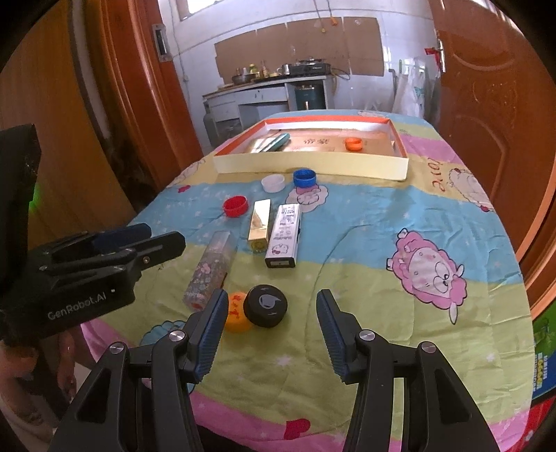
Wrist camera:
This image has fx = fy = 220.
Prompt: If someone denied that the red cap near (236, 206) is farther from the camera than the black cap near (265, 306), would they be right or wrong?
Response: wrong

Prompt: Is the claim 'the red cap near (236, 206) is nearer the camera than the orange cap near (236, 322)' true?
Response: no

